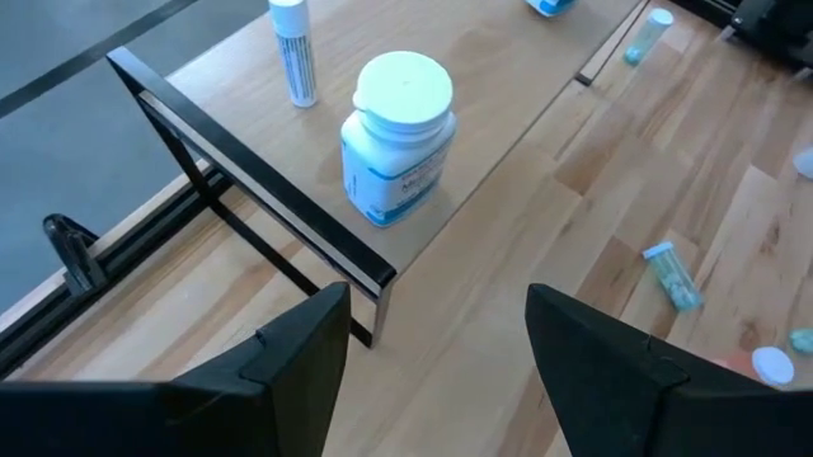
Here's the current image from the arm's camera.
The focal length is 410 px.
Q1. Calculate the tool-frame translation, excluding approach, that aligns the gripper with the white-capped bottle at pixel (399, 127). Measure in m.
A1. Move the gripper 0.014 meters left and 0.039 meters up.

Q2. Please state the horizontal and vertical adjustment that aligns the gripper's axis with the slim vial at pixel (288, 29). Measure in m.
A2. To line the gripper up with the slim vial at pixel (288, 29) in its own frame, it should move 0.072 meters left and 0.081 meters up.

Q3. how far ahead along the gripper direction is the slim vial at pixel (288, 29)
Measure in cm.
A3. About 13.3 centimeters.

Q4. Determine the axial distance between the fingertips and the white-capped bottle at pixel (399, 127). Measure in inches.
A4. 2.7 inches in the pointing direction.

